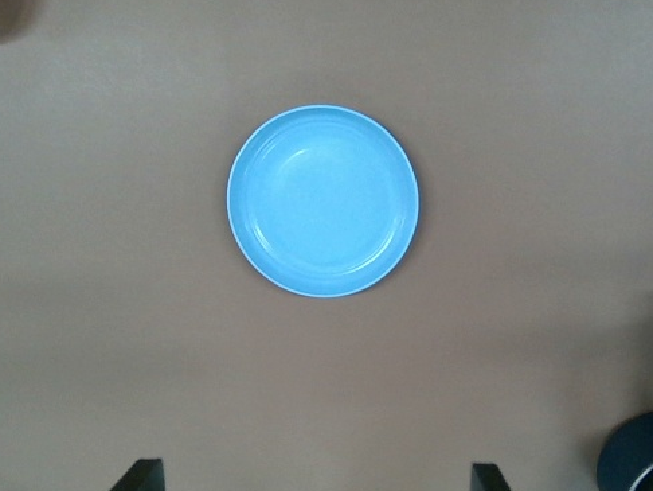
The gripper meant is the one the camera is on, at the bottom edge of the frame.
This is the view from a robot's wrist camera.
Relative to the gripper's fingertips, the blue plate at (321, 183) is positioned two centimetres to the left, twelve centimetres up and forty centimetres forward.
